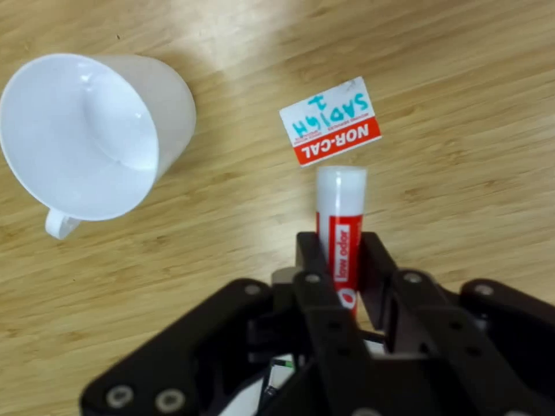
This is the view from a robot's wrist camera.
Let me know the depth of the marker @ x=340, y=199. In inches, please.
6 inches
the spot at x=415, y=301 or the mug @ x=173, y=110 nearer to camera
The spot at x=415, y=301
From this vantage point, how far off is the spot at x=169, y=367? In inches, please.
4 inches
